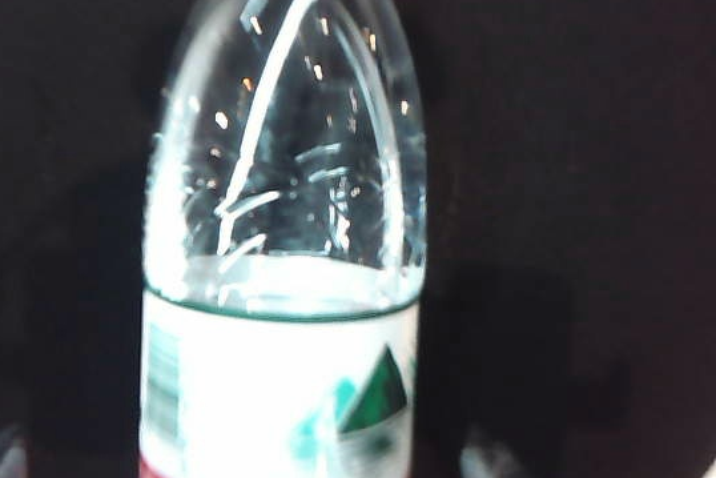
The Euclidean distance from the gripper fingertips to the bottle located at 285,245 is 1.5 inches.
